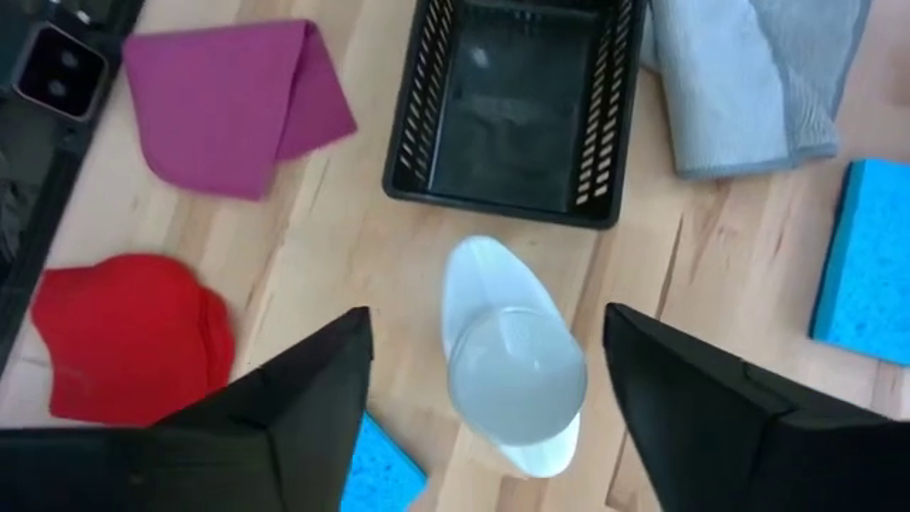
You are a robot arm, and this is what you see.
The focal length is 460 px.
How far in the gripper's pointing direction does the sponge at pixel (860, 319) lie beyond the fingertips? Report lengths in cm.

About 11.8cm

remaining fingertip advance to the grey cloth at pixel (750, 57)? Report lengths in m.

About 0.176m

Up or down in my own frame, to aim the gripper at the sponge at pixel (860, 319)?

Down

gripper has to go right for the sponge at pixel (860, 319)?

Yes

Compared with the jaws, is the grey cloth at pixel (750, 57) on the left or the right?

Right

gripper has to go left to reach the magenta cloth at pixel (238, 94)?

Yes

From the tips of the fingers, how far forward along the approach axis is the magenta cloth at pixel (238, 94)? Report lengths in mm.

About 199mm

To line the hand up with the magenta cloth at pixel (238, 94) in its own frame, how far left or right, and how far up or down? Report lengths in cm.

Left: 14.1cm, up: 4.7cm

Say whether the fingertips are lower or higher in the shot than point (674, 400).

Higher

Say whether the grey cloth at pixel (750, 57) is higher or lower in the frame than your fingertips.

Higher

